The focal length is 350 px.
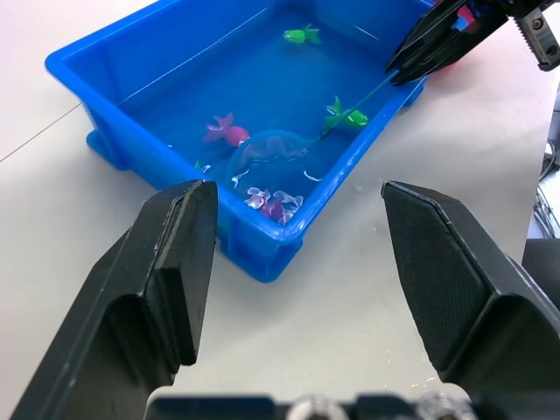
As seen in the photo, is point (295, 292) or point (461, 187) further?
point (461, 187)

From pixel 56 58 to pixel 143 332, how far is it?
0.706ft

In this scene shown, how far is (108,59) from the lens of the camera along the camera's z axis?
231mm

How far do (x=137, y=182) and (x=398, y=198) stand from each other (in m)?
0.220

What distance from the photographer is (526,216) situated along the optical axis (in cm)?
32.4

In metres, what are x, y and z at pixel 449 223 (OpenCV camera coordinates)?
(0.033, 0.003, 0.067)

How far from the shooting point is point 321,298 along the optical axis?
0.246 m

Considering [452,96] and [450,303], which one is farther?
[452,96]

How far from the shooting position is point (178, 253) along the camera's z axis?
60 millimetres

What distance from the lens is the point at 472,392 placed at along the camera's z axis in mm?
63

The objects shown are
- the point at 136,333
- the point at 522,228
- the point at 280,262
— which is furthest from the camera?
the point at 522,228

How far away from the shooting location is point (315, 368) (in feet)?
0.734

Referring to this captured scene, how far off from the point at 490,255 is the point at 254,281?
19.4 centimetres

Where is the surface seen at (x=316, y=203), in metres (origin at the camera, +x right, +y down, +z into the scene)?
(0.020, -0.003, 0.190)

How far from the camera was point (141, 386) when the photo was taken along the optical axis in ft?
0.196

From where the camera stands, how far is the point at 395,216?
0.090 meters

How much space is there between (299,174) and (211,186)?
183 mm

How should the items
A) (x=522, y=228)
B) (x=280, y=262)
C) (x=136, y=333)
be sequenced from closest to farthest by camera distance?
1. (x=136, y=333)
2. (x=280, y=262)
3. (x=522, y=228)

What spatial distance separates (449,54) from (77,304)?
0.936 ft

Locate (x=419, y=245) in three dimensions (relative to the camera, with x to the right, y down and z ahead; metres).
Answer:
(0.030, 0.008, 0.075)

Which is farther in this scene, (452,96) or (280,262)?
(452,96)

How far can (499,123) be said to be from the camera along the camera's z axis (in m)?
0.385
